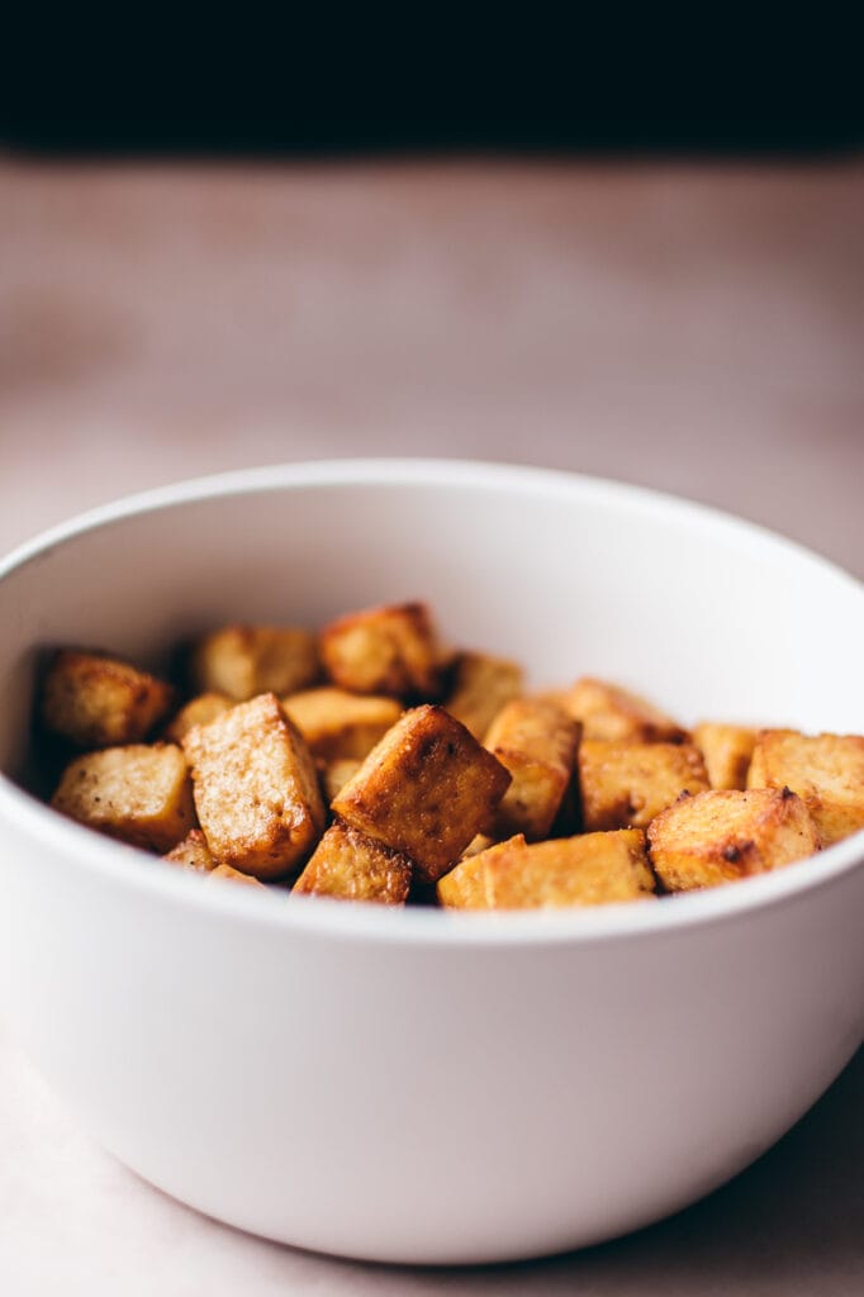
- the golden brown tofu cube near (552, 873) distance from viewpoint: 27.4 cm
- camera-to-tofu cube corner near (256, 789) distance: 30.7 cm
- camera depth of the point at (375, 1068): 25.3 cm
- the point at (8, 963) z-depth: 27.5 cm
